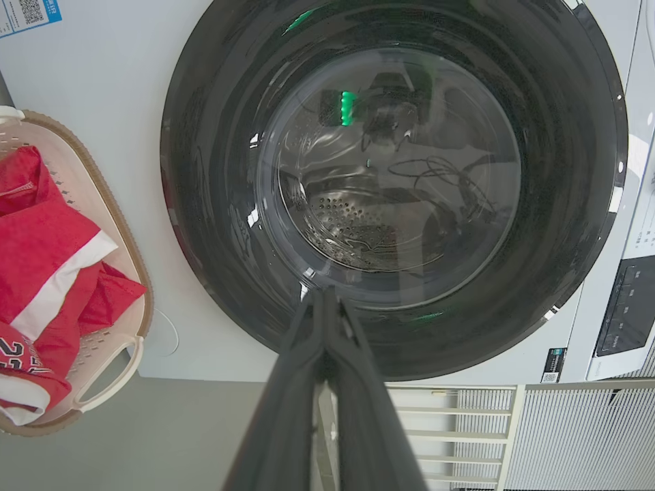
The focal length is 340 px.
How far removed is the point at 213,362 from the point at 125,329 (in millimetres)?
145

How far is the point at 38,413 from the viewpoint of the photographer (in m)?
0.29

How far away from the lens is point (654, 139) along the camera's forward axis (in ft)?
0.98

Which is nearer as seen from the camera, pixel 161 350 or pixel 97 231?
pixel 97 231

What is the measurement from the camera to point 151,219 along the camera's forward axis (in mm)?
424

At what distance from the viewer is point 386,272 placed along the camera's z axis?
1.392 feet

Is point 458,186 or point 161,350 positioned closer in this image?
point 458,186

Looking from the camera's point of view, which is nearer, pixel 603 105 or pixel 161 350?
pixel 603 105

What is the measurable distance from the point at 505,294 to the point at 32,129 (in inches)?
20.41

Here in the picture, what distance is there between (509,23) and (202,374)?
59.6 cm

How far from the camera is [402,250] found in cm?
40.9

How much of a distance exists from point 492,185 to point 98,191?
440 millimetres

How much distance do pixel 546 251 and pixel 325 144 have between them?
0.26 meters

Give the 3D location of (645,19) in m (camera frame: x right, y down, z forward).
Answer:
(0.270, -0.192, 0.257)

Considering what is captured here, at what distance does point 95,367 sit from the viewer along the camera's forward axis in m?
0.39

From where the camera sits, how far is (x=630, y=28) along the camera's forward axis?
26.2 centimetres

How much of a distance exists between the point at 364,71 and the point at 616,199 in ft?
0.85

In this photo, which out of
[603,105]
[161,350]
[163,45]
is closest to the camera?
[603,105]

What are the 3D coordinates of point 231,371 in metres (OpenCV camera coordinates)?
(-0.150, 0.197, 0.528)

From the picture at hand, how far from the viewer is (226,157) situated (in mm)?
351

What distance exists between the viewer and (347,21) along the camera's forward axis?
286 mm

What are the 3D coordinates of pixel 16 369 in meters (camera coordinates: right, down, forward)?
(-0.284, 0.114, 0.300)

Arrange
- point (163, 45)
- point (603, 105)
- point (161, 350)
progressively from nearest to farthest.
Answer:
1. point (603, 105)
2. point (163, 45)
3. point (161, 350)
